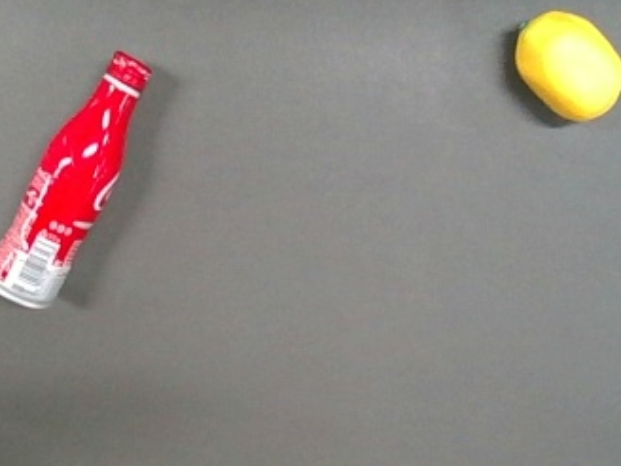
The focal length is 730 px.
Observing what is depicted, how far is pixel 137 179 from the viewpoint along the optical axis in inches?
21.22

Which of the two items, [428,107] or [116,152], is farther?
[428,107]

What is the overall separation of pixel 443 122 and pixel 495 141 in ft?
0.133

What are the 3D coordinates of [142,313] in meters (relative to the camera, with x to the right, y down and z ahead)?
(-0.130, 0.062, 0.552)

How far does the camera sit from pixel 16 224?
491 mm

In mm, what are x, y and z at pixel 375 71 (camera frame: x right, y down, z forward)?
(45, -115, 544)

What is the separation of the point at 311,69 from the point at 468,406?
288mm

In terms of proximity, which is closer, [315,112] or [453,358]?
[315,112]

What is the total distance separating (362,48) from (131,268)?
0.764 ft

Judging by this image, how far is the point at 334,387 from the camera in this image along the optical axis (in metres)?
0.573

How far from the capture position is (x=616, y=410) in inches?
23.52

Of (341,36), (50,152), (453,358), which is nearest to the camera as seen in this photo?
(50,152)

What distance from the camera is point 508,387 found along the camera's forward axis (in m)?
0.586

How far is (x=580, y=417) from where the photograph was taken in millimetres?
595

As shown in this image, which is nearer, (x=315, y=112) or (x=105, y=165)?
(x=105, y=165)

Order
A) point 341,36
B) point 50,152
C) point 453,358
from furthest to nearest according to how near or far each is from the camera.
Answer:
point 453,358
point 341,36
point 50,152

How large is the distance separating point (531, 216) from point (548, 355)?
0.111m

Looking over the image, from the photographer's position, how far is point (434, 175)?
0.558m

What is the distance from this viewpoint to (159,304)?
552mm

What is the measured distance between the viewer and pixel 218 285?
21.82 inches

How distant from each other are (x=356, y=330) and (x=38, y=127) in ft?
0.928

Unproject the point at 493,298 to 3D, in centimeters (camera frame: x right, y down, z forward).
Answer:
(13.9, 5.1, 57.5)

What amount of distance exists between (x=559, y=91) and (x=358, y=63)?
138 mm
